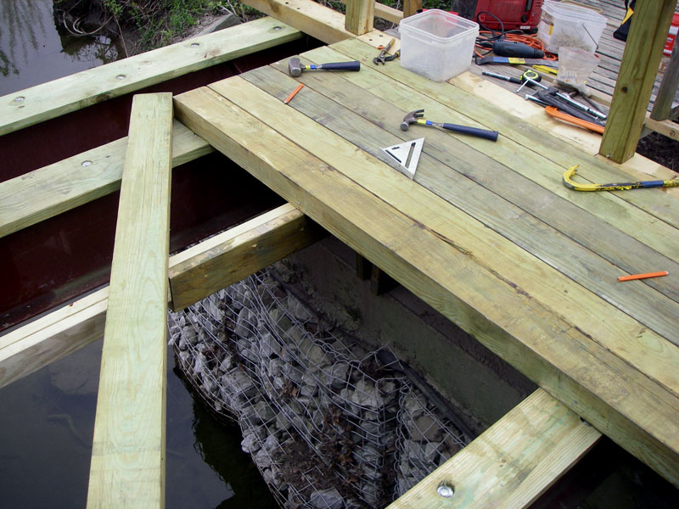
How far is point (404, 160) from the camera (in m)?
2.293
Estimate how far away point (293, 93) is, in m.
2.664
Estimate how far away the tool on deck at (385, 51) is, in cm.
302.5
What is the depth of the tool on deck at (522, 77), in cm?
288.3
